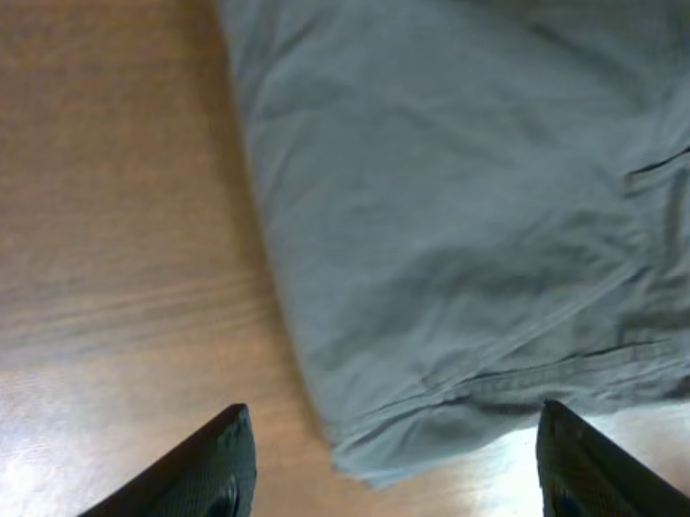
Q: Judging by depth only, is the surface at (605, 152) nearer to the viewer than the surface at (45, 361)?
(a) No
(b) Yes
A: b
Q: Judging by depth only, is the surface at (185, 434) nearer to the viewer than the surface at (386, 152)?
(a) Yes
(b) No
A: b
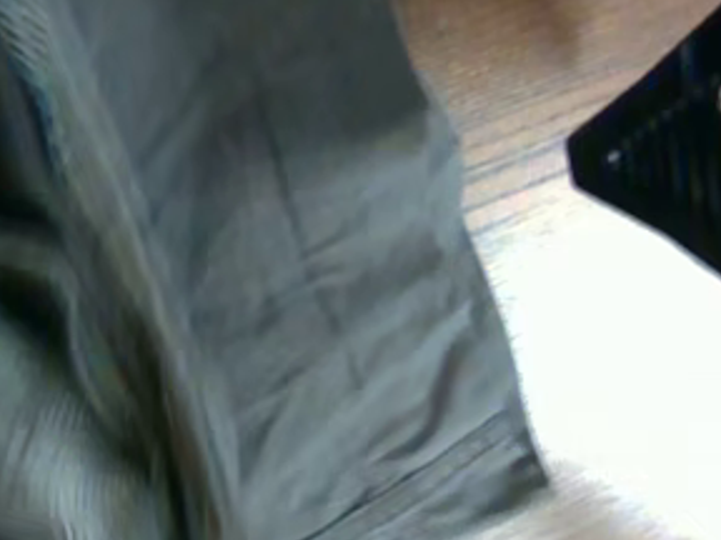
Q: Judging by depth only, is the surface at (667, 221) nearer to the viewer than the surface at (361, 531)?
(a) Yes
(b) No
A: a
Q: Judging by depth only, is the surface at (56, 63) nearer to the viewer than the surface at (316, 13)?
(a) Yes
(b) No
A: a
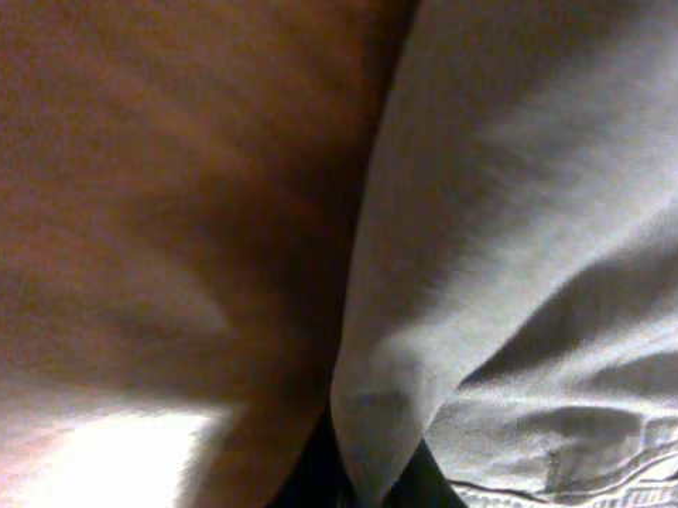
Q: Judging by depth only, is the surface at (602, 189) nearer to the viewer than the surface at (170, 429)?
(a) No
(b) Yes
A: a
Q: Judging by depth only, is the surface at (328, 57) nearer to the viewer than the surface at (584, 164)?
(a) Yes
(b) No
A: a
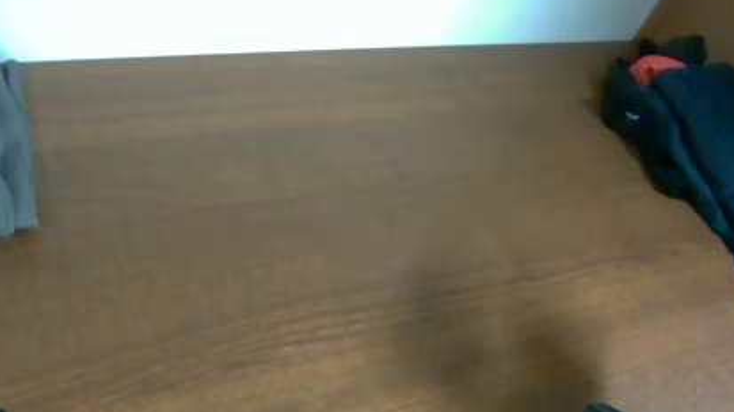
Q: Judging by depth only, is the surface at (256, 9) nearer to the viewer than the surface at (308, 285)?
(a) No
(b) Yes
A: a
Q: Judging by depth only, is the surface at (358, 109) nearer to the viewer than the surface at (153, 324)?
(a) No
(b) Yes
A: a
